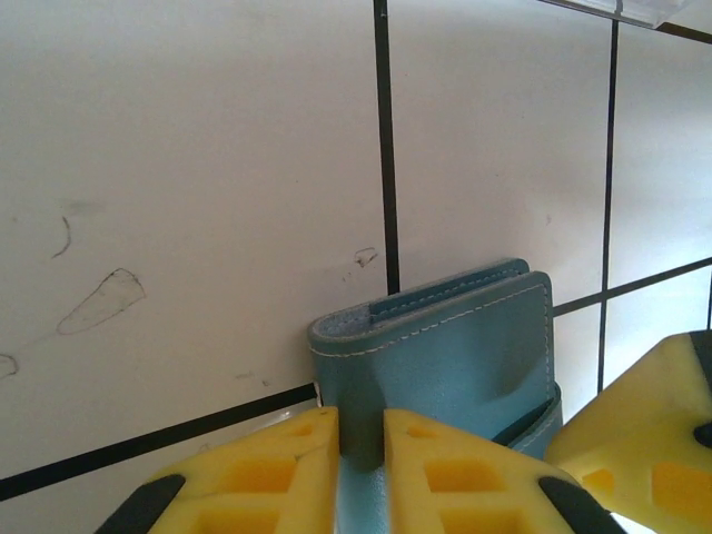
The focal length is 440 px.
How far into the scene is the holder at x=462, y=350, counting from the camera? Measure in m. About 0.104 m
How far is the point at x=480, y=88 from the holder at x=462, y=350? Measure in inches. About 2.8 in
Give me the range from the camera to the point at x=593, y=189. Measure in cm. About 15.6 cm
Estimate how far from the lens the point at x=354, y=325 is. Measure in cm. About 10.4 cm
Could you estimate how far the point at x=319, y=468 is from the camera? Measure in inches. About 2.6 in
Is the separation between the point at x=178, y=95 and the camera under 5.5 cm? No
